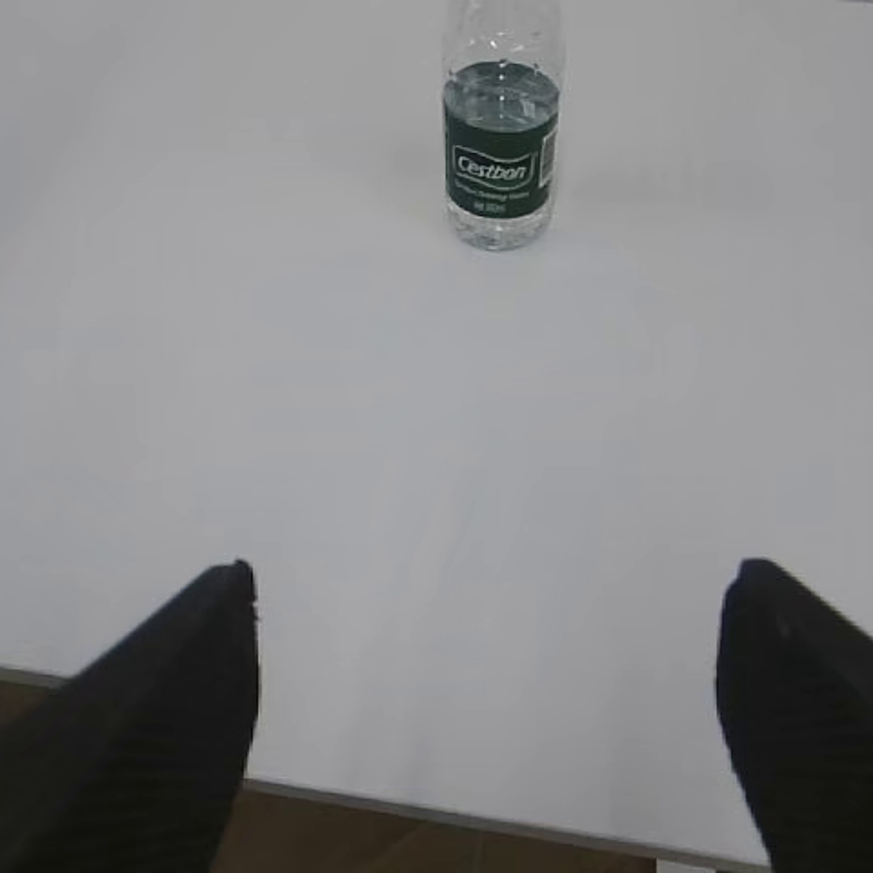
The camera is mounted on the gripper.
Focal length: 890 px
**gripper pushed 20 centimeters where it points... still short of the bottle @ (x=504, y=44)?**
yes

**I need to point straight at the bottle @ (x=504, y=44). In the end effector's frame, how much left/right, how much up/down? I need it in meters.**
Move the gripper 0.017 meters right and 0.053 meters up.

